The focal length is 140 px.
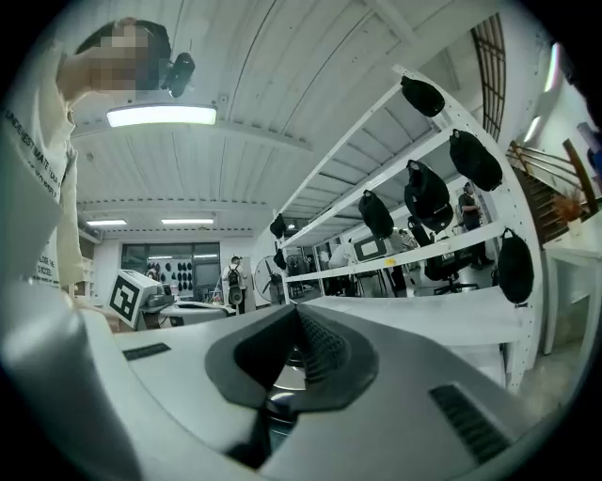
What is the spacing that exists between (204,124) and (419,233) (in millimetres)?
2782

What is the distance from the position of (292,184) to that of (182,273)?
4441 millimetres

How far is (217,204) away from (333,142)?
9.092 feet

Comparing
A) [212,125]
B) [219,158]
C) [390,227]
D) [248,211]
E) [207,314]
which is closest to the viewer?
[207,314]

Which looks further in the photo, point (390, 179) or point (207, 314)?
point (390, 179)

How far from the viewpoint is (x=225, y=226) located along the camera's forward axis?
4471mm

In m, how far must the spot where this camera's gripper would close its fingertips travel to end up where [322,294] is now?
2.097

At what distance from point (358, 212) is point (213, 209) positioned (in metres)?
3.137

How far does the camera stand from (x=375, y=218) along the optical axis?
0.643m

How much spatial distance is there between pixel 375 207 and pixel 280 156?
2075 millimetres

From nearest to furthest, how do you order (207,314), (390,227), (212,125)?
(207,314) < (390,227) < (212,125)

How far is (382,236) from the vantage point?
0.669 m

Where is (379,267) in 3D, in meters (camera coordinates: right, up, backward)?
(0.437, -0.166, -0.697)

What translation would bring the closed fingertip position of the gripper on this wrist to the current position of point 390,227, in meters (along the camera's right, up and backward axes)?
(0.473, 0.097, -0.537)

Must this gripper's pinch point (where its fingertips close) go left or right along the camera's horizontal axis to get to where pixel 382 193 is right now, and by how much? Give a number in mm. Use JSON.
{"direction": "right", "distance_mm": 539}

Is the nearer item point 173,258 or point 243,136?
point 243,136

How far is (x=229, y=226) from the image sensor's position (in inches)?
178.58

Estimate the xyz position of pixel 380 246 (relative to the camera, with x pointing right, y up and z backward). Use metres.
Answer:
(0.551, -0.067, -0.877)

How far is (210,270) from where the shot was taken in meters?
4.234

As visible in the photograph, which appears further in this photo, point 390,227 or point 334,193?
point 334,193

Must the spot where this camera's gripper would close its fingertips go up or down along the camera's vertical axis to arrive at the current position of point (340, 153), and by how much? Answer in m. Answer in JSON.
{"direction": "up", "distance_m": 0.700}

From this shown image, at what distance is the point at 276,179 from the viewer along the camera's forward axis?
2.757 meters

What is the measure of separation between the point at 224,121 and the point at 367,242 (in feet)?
6.761

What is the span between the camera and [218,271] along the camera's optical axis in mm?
4334

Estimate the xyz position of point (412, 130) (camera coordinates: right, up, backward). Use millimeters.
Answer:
(889, 833, -772)

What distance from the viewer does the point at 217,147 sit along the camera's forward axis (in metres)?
1.702

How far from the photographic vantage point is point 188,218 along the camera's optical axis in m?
2.939
